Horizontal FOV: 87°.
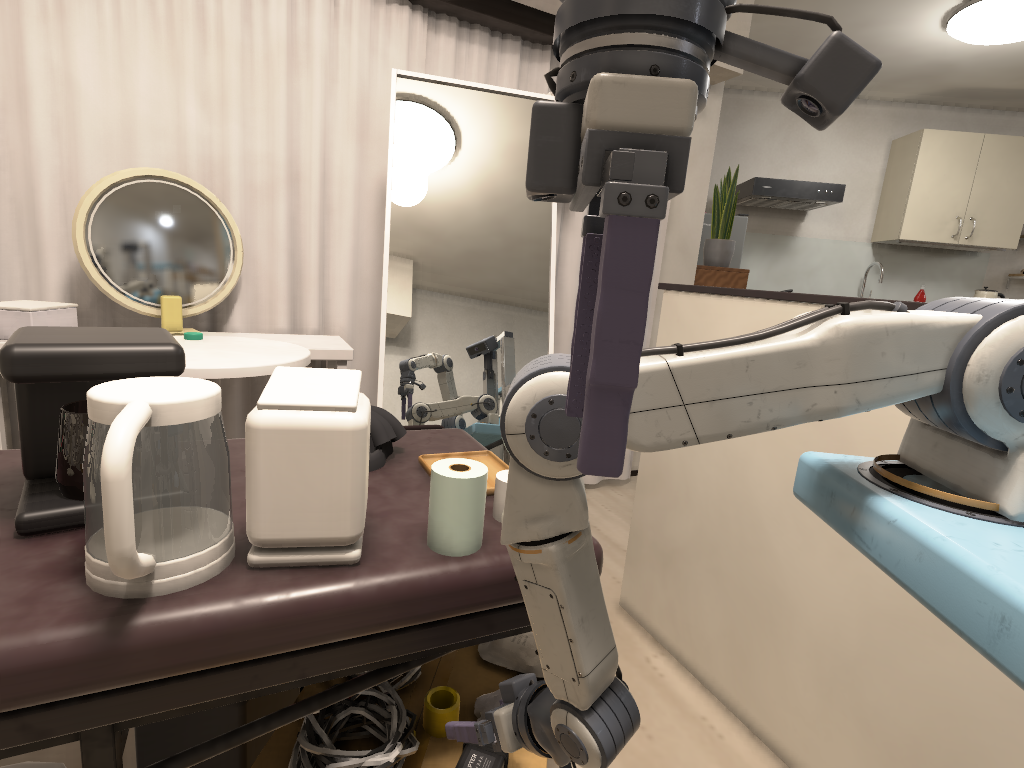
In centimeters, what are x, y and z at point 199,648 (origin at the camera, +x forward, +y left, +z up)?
(51.0, 29.8, -25.2)

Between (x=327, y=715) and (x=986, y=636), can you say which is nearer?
(x=986, y=636)

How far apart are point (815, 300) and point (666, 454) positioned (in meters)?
0.547

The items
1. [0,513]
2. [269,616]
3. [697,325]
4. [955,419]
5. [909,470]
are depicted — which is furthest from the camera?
[697,325]

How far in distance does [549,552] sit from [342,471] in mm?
260

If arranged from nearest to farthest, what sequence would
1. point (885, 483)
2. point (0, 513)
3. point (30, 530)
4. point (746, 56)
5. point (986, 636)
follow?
point (746, 56)
point (986, 636)
point (885, 483)
point (30, 530)
point (0, 513)

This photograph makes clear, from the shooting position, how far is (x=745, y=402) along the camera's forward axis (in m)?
0.403

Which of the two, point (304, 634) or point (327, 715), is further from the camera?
point (327, 715)

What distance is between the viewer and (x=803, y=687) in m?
1.068

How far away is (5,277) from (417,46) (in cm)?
137.0

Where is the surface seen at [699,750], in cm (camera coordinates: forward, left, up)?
(112.1, -39.3, -76.8)

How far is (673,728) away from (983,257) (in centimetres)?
460.3

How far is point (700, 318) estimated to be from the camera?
4.285ft

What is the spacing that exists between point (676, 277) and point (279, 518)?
2335mm

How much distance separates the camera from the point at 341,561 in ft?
1.965

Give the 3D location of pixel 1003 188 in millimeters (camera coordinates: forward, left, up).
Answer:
(3624, -3328, 1324)

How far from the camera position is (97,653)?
18.66 inches

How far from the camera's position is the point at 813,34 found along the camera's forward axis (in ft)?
9.815

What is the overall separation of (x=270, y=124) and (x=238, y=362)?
94.9cm

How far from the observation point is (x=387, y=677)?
2.188 ft

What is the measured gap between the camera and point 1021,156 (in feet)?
11.750

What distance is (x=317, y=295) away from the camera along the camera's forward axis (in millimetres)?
1774

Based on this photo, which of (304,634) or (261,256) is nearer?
(304,634)
